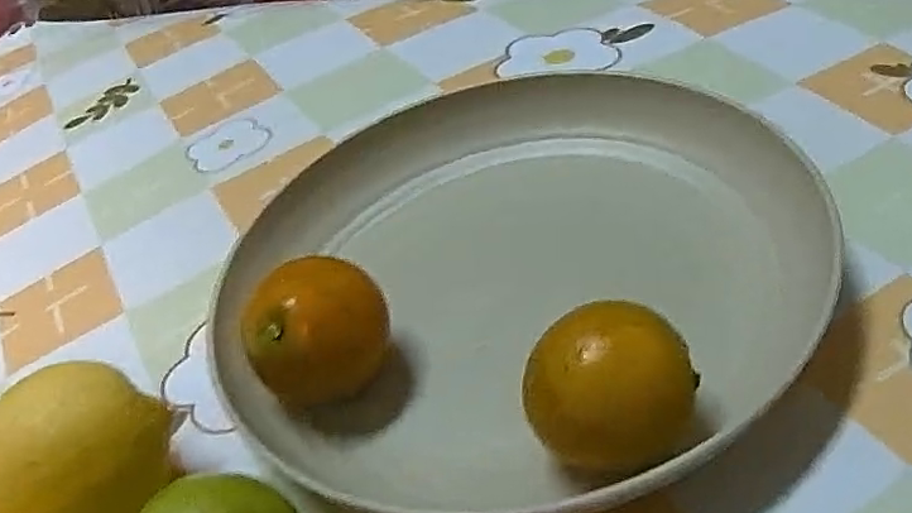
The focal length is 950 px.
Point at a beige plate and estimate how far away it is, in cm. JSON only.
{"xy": [497, 207], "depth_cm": 33.0}
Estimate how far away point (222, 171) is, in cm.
40.4
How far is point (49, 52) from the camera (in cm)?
57.1
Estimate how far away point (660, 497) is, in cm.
24.5
